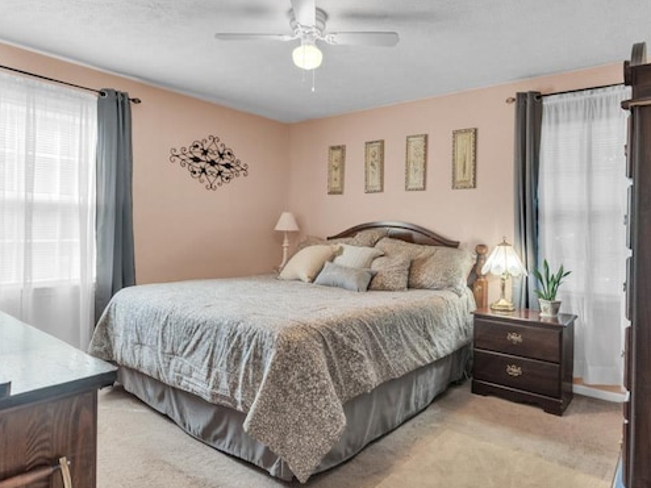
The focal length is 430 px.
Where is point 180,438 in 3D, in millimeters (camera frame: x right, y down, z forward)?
(-849, 1152, 2732)

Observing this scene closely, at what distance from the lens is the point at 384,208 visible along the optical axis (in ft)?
14.7

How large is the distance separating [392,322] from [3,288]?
2774 millimetres

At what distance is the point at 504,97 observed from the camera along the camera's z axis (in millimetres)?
3599

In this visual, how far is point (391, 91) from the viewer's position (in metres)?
3.95

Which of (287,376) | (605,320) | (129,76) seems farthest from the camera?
(129,76)

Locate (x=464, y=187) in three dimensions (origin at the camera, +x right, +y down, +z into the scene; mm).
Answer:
(1280, -519, 3862)

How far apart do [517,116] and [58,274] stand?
3.88m

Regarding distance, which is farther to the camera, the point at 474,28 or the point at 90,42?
the point at 90,42

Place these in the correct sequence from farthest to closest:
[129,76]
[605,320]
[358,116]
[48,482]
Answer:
[358,116] → [129,76] → [605,320] → [48,482]

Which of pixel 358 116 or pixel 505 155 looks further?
pixel 358 116

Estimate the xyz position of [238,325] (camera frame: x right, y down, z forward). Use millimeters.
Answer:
(-452, 428, 2379)

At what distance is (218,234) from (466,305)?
263 cm

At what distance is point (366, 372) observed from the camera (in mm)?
2393

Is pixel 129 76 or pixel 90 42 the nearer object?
pixel 90 42

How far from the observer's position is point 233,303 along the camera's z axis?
279cm

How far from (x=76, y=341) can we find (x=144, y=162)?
159 centimetres

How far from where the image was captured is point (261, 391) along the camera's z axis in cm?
212

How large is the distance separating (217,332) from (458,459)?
149cm

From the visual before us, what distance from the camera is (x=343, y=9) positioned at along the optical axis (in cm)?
244

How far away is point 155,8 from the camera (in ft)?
8.36

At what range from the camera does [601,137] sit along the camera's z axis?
3080mm

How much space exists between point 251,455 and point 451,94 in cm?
334
